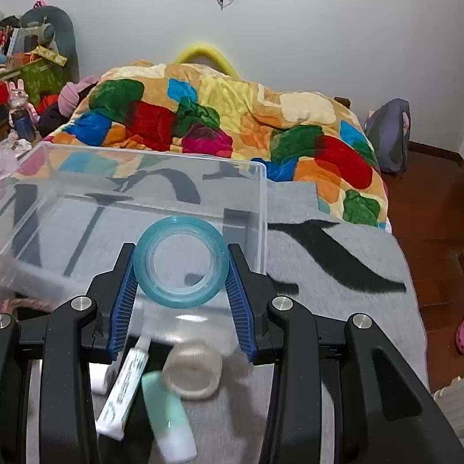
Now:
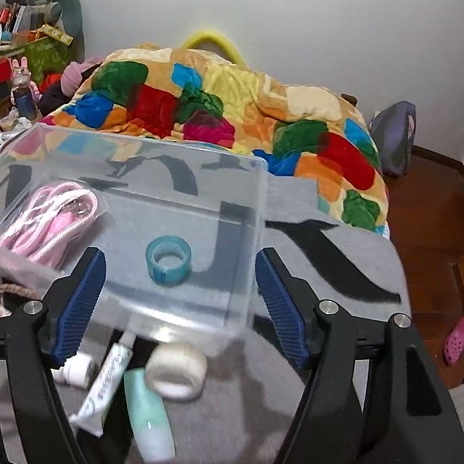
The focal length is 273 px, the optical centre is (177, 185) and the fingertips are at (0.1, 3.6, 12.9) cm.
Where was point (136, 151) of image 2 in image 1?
[136, 166]
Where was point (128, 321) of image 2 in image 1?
[142, 326]
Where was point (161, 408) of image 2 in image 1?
[180, 408]
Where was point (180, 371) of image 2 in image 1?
[196, 371]
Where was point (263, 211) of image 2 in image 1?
[265, 214]
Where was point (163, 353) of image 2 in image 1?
[179, 354]
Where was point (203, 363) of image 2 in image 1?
[218, 361]
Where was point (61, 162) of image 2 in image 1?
[66, 180]
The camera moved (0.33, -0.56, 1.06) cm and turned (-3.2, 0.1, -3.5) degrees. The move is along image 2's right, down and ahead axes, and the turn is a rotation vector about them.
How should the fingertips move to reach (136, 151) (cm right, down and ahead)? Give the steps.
Same point in image 1: (136, 166)
Lens distortion: small
Without the rotation = (136, 166) rotated by (3.2, -0.1, 3.5) degrees = (137, 148)
Disparity in y = 148 - 151 = -3 px, too small to triangulate
Depth by eye ~ 26.4 cm
Right of the camera = (x - centre x) * depth / focal length = (136 - 177) * 26.4 / 273 = -4.0 cm
Down from the camera = (y - centre y) * depth / focal length = (151 - 185) * 26.4 / 273 = -3.3 cm
Offset = (right, down, depth) - fingertips = (-4.0, -3.3, 26.4) - (0.1, 3.6, 12.9) = (-4.1, -6.9, 13.5) cm
Would the fingertips close on that exact spot? no
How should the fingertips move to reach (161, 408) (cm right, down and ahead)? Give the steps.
Same point in image 1: (180, 408)
Lens distortion: noticeable, but triangulation still works here
Without the rotation = (180, 408) rotated by (3.2, -0.1, 3.5) degrees = (167, 383)
Disparity in y = 383 - 408 = -25 px
Pixels from centre = 383 - 185 = 198 px
Depth = (focal length * move down - pixels from centre * move ahead) / disparity = (273 * (-0.56) - 198 * 1.06) / (-25) = (-152.88 - 209.88) / (-25) = -362.76 / (-25) = 14.5 cm
Right of the camera ~ -1.1 cm
Down from the camera ~ 15.8 cm
Offset = (right, down, depth) - fingertips = (-1.1, 15.8, 14.5) - (0.1, 3.6, 12.9) = (-1.2, 12.2, 1.6) cm
Would the fingertips close on that exact spot? no
